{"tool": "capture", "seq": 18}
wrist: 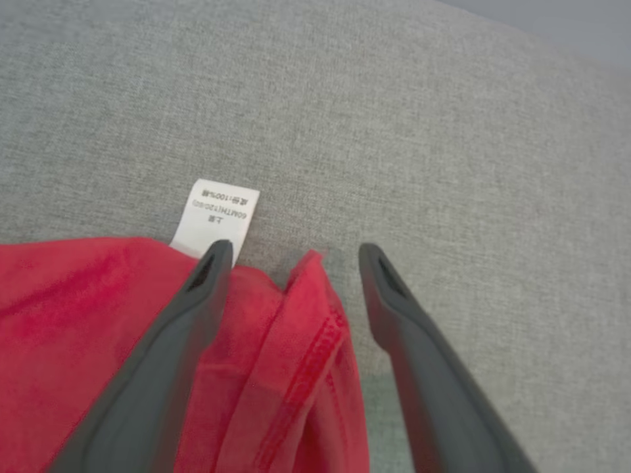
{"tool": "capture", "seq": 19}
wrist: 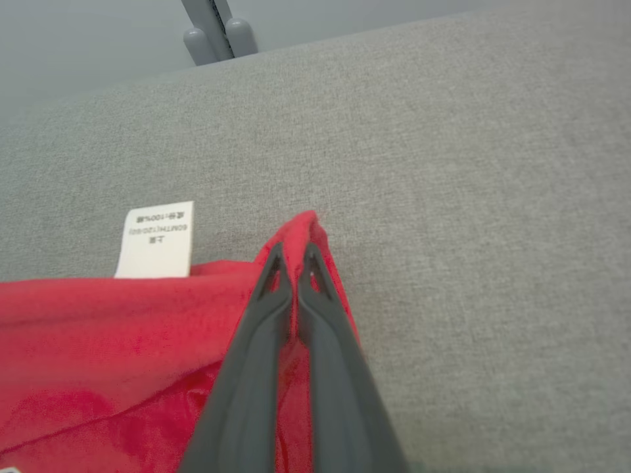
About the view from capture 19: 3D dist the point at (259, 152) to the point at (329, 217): 2.6 inches
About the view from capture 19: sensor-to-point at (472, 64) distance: 8.2 inches
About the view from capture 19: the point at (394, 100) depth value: 7.9 inches
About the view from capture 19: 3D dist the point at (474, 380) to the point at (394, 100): 6.3 inches
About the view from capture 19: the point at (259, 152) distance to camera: 7.7 inches
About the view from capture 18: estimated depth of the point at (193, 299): 3.1 inches
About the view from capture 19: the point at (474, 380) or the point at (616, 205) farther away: The point at (616, 205)
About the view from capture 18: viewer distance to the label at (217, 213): 4.6 inches
